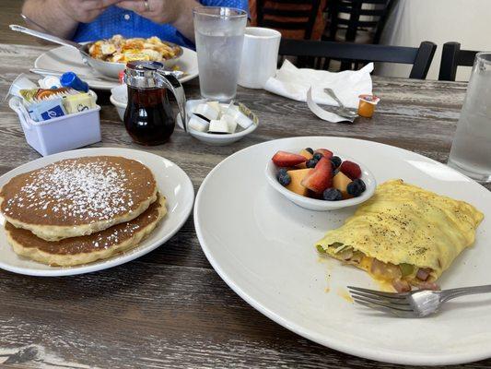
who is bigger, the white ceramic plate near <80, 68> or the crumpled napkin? The white ceramic plate
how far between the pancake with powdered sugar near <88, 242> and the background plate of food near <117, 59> Approx. 417mm
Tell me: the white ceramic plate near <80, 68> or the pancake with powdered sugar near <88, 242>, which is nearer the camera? The pancake with powdered sugar
